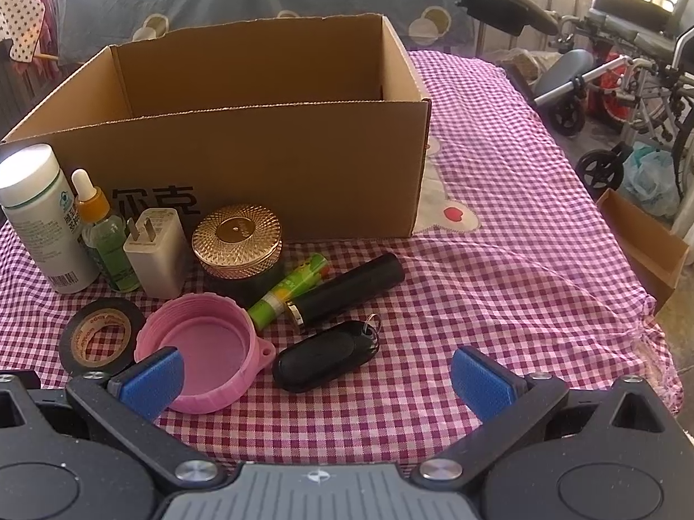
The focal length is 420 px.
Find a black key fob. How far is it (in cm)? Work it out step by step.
Location: (323, 362)
Edges: (274, 381), (378, 331)
Apparent span = sqrt((378 - 274)^2 + (381 - 331)^2) = 115 px
True span ≈ 6.4 cm
Distance from the camera = focal length * true span / apparent span = 420 * 6.4 / 115 = 23.4 cm
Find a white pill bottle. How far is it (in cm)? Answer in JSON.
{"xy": [40, 219], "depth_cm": 22.5}
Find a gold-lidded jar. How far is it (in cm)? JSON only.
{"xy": [239, 244], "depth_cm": 24.1}
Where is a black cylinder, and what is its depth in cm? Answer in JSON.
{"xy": [351, 289], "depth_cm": 24.7}
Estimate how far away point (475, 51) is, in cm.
151.3
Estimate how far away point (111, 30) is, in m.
1.415
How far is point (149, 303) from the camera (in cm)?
26.5
